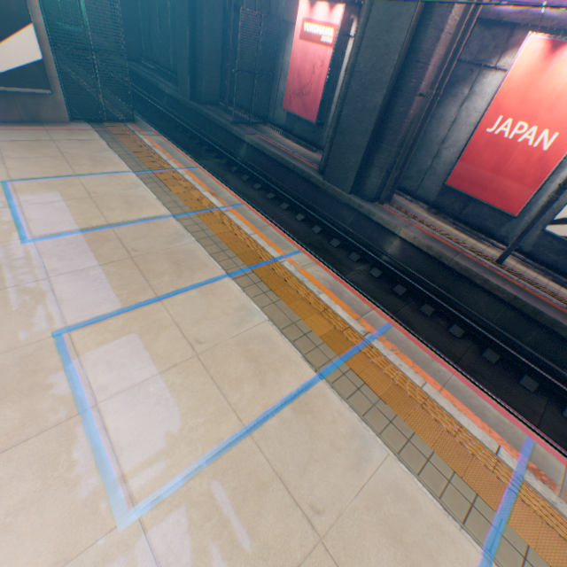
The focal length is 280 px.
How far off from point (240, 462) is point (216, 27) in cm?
2158

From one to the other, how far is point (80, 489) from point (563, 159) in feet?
44.7

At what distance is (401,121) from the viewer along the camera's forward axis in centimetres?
970

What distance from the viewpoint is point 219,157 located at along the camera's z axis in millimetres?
15398

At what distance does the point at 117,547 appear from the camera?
9.72 feet

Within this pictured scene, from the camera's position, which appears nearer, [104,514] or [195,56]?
[104,514]

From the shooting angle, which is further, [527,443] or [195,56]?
[195,56]

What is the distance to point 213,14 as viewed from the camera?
15.9 meters

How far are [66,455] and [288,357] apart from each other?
330 centimetres

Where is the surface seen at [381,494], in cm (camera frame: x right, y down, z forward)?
(131, 282, 379)

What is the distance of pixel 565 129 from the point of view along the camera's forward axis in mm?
7996

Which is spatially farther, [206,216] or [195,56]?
[195,56]

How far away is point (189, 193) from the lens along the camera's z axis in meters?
9.09

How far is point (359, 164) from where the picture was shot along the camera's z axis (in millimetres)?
10859

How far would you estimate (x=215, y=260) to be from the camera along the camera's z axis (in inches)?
270

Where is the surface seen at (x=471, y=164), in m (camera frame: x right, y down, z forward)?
(6.56, -4.15, 9.88)

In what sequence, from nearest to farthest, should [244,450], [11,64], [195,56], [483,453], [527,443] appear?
[244,450] < [483,453] < [527,443] < [11,64] < [195,56]

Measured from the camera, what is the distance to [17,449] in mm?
3402

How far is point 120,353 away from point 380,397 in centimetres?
441

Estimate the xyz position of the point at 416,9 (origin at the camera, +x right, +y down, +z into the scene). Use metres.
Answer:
(3.81, -7.83, 8.09)

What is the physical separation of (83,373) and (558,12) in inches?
555

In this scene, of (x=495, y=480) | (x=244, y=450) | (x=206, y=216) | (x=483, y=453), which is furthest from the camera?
(x=206, y=216)

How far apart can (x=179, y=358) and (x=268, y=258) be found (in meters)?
3.48
